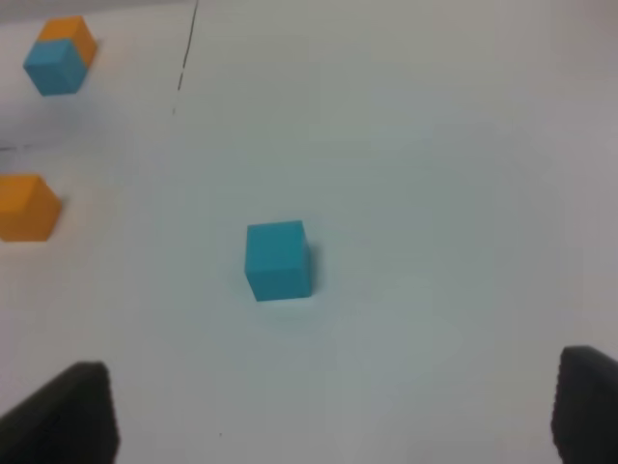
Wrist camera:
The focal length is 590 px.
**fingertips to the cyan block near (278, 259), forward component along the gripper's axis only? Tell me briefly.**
Approximately 25.6 cm.

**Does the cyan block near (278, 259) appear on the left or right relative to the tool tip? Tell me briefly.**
Easy: left.

